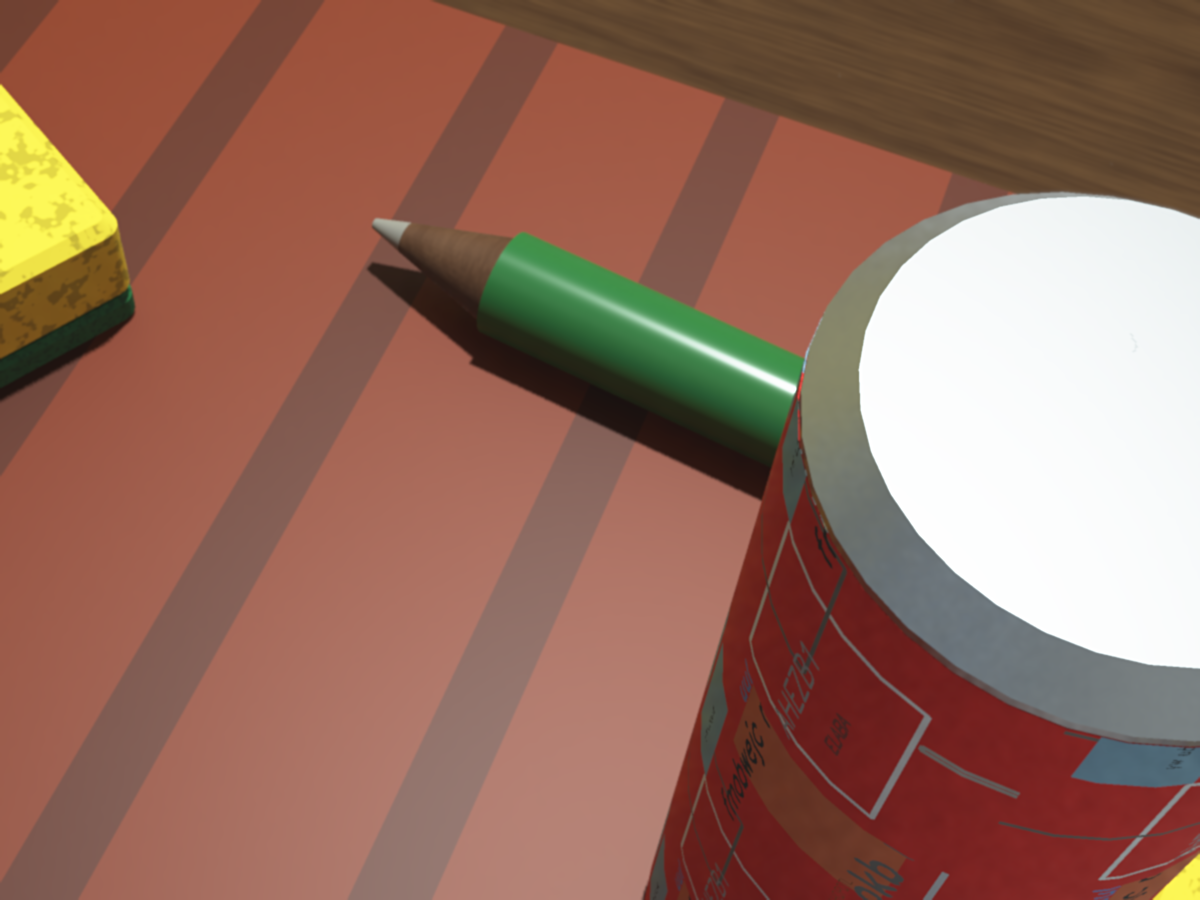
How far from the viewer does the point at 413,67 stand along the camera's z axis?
34.0cm

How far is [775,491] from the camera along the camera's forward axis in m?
0.155

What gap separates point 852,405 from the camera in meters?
0.141

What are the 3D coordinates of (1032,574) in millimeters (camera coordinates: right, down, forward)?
(32, 9, 133)

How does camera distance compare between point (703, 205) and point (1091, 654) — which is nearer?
point (1091, 654)

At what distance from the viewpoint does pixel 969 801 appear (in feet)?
0.482

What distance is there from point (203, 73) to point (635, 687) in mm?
147

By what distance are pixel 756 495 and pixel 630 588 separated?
0.092 ft

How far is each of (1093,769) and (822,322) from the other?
42mm

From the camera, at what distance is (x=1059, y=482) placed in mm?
138

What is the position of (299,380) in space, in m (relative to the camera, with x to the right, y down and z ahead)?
(-0.050, -0.012, 0.299)

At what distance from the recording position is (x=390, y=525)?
0.285m

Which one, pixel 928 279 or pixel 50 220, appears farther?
pixel 50 220

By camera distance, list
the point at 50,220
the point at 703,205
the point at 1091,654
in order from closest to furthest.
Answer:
the point at 1091,654 → the point at 50,220 → the point at 703,205

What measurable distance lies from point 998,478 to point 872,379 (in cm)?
1.3

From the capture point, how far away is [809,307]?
316 mm

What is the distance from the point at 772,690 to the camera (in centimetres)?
16.2

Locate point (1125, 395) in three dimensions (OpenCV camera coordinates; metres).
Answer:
(0.042, -0.004, 0.143)

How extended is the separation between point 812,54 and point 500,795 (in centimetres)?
103.6

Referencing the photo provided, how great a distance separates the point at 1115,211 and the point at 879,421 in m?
0.032

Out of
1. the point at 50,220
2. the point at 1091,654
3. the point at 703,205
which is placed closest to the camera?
the point at 1091,654

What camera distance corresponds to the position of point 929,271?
148 millimetres

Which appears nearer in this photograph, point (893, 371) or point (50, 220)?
point (893, 371)
